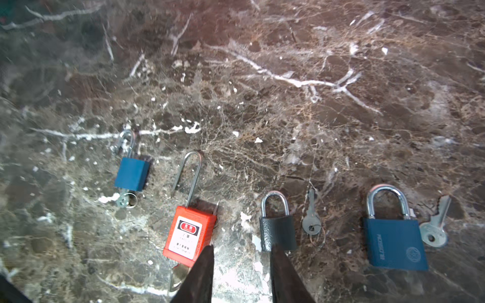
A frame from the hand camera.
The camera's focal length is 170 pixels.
Getting the dark grey padlock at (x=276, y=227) to the silver key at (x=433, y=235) means moving it which way on screen, right or left?

right

Direction check: does moving the dark grey padlock to the red lock mean going left or right in the image?

left

Going by the image alone, is the dark grey padlock on the right or the left of the shackle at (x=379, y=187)?

left

which way does the silver key move in the image to get to the shackle, up or down?

up

